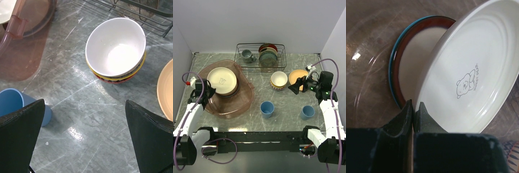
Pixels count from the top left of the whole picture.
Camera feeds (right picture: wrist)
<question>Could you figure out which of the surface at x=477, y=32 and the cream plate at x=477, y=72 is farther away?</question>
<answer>cream plate at x=477, y=72</answer>
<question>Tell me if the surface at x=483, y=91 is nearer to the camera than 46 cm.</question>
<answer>yes</answer>
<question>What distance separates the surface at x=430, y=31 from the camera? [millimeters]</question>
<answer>241</answer>
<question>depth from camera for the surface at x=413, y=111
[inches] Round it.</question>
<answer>5</answer>
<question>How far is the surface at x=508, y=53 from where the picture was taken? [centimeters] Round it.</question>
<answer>22</answer>
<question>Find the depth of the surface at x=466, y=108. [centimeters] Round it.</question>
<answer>22</answer>
